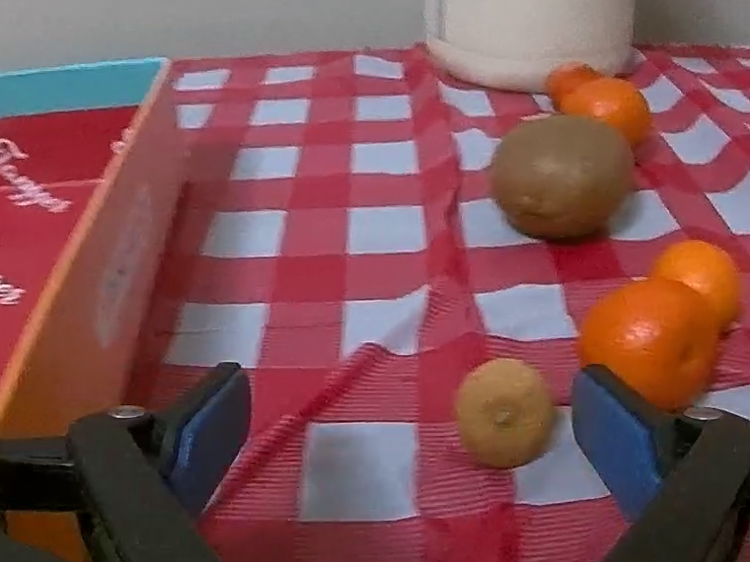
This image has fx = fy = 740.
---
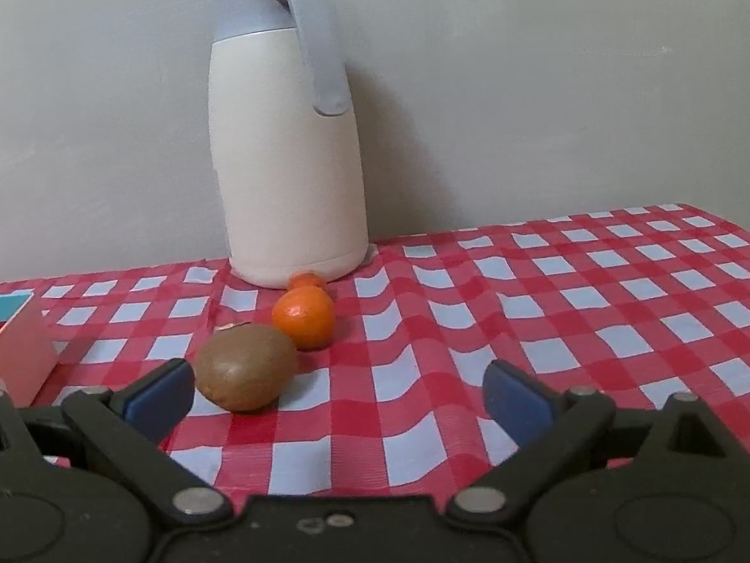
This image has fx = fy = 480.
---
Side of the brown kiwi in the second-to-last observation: right.
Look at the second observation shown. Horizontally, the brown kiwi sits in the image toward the left.
